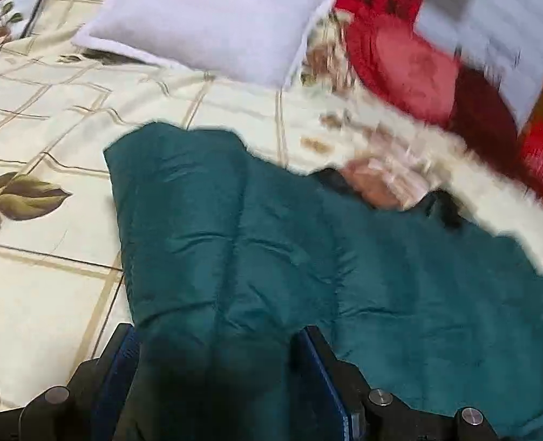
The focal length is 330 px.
Give me the depth of the spot at x=380, y=138. Answer in inches. Write numbers in words. Twenty inches
Give me the depth of the spot at x=106, y=96. Answer in inches. Write numbers in words. Thirteen inches
Give me the depth of the spot at x=437, y=239. Answer in inches. Write numbers in words. Nine inches
